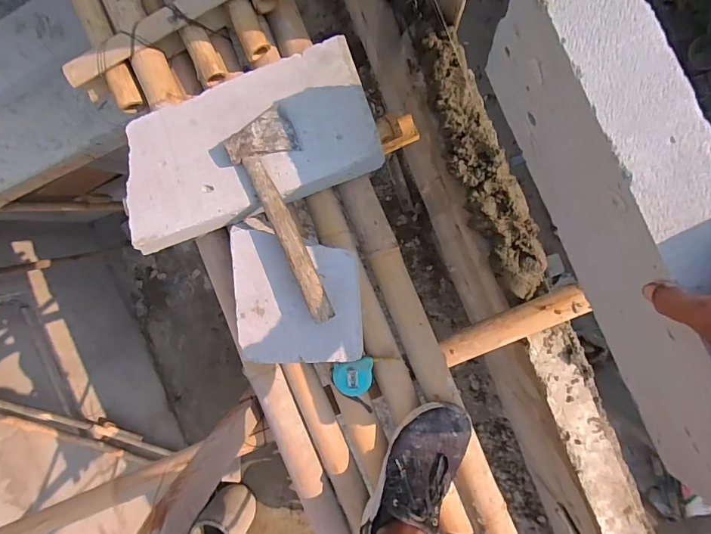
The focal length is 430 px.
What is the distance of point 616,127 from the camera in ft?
1.26

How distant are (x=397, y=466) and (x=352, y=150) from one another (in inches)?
20.33

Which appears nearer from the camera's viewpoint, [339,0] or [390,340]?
[390,340]

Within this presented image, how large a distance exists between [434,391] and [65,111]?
5.282ft

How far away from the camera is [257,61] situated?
0.71m

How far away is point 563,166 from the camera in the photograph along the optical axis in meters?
0.48

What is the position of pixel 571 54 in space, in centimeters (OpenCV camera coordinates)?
(18.6, -18.4, 38.7)

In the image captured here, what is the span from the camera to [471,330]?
807 millimetres

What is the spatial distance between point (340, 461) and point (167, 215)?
524mm

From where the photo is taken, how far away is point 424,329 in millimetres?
751

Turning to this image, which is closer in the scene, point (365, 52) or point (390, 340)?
point (390, 340)

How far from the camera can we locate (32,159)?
1.50 meters

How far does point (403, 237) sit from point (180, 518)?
41.76 inches

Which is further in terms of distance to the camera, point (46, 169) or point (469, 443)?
point (46, 169)

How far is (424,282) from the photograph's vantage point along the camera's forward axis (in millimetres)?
1423

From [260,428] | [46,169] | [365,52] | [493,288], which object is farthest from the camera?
[46,169]

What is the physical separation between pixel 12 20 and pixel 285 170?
4.901 ft

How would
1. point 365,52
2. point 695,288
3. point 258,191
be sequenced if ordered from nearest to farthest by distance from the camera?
point 695,288, point 258,191, point 365,52

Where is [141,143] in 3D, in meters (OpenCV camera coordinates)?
(-0.350, -0.202, 0.670)

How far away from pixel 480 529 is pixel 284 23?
950mm

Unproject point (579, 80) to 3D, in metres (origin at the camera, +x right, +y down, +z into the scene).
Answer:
(0.192, -0.161, 0.387)

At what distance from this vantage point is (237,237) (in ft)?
2.21

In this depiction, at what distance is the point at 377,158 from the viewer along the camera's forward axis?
2.178 ft
